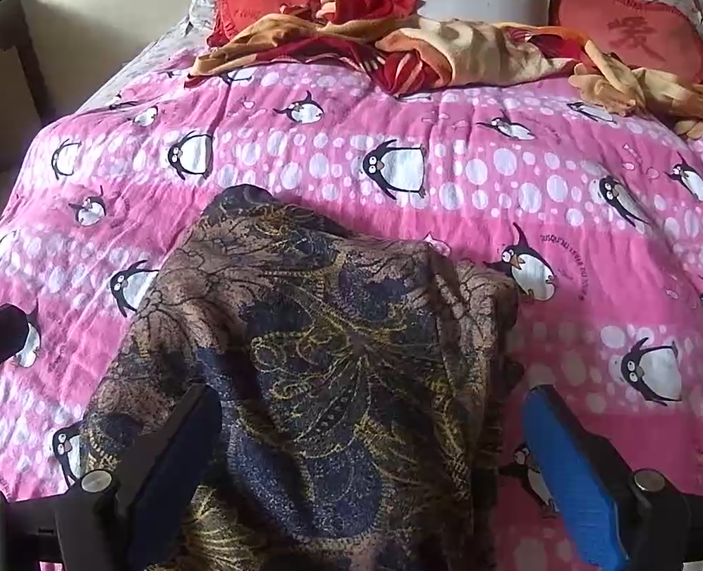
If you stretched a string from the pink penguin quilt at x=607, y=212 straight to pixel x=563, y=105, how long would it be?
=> Approx. 14.8 centimeters
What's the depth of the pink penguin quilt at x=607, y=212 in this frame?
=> Approx. 29.0 centimeters
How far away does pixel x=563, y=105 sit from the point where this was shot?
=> Approx. 36.9 centimeters
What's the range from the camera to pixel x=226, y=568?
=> Approx. 16.0 centimeters
